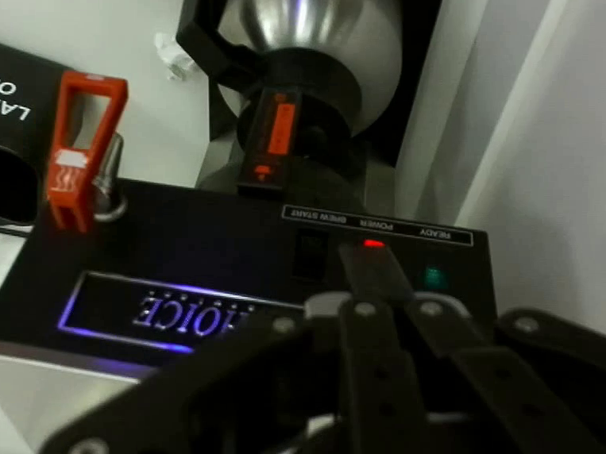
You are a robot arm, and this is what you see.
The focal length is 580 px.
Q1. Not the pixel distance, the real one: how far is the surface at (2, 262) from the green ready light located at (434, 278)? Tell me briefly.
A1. About 814 mm apart.

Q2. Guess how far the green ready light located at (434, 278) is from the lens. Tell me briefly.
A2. Estimated at 276 mm.

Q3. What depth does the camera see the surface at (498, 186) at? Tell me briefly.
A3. About 506 mm.

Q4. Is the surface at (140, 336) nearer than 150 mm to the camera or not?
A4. no

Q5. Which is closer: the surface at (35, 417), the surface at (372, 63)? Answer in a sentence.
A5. The surface at (35, 417) is nearer the lens.

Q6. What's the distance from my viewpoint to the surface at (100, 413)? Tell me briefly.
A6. Depth: 92 mm.

